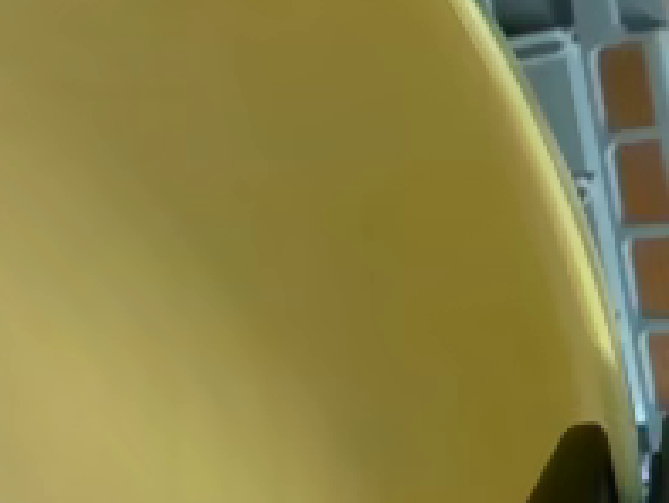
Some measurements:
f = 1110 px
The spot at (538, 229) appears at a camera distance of 0.11 meters.
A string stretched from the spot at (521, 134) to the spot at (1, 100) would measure 0.09 meters.
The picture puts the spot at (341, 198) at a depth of 0.14 meters.
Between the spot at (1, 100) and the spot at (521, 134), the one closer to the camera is the spot at (521, 134).
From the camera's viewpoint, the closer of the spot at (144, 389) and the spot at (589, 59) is the spot at (144, 389).
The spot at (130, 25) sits 0.16 meters from the camera.
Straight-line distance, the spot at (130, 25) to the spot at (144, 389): 0.05 meters.
